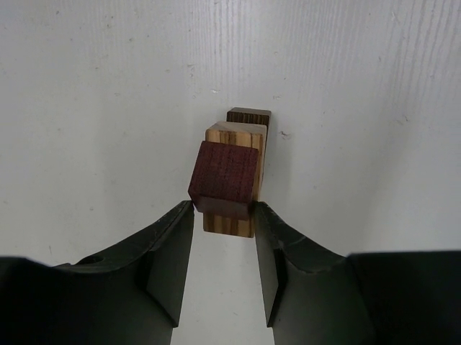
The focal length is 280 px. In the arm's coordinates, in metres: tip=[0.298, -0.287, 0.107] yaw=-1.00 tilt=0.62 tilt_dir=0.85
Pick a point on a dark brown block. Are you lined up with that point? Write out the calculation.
Dark brown block: pixel (243, 115)
Spot straight below the gripper: (221, 207)
Offset right in the image: about 0.002 m
Offset up in the image: about 0.042 m
Image right, in the arm's axes = (cos(yaw), sin(yaw)) = (cos(-1.00), sin(-1.00)) = (0.540, -0.841)
Image up, in the arm's axes = (-sin(yaw), cos(yaw)) = (0.841, 0.540)
Move = offset right * image right + offset up * image up = 0.002 * (0.540, -0.841) + 0.042 * (0.841, 0.540) = (0.036, 0.021) m
Goal = tip + move = (0.298, -0.287) + (0.036, 0.021) = (0.334, -0.266) m
Distance to move = sqrt(0.036^2 + 0.021^2) = 0.042 m
Lined up (within 0.02 m)? 0.042 >= 0.02, so no
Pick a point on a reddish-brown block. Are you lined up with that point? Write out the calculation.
Reddish-brown block: pixel (225, 170)
Spot straight below the gripper: (221, 207)
Offset right in the image: about 0.004 m
Offset up in the image: about 0.023 m
Image right, in the arm's axes = (cos(yaw), sin(yaw)) = (cos(-1.00), sin(-1.00)) = (0.540, -0.841)
Image up, in the arm's axes = (-sin(yaw), cos(yaw)) = (0.841, 0.540)
Move = offset right * image right + offset up * image up = 0.004 * (0.540, -0.841) + 0.023 * (0.841, 0.540) = (0.022, 0.009) m
Goal = tip + move = (0.298, -0.287) + (0.022, 0.009) = (0.320, -0.278) m
Distance to move = sqrt(0.022^2 + 0.009^2) = 0.024 m
Lined up (within 0.02 m)? 0.024 >= 0.02, so no
